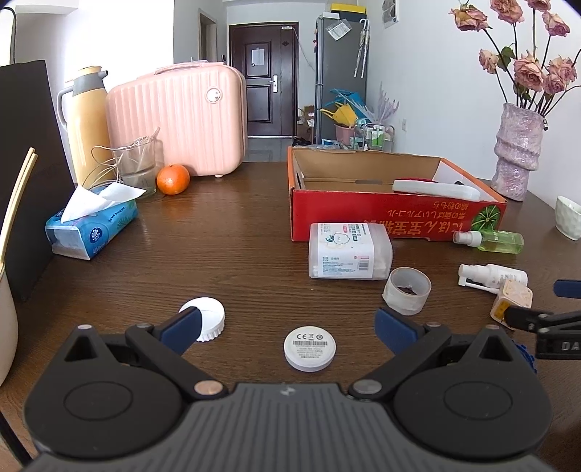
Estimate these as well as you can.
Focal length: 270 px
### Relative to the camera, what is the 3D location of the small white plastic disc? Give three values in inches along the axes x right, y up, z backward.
(0.6, -3.2, -7.8)

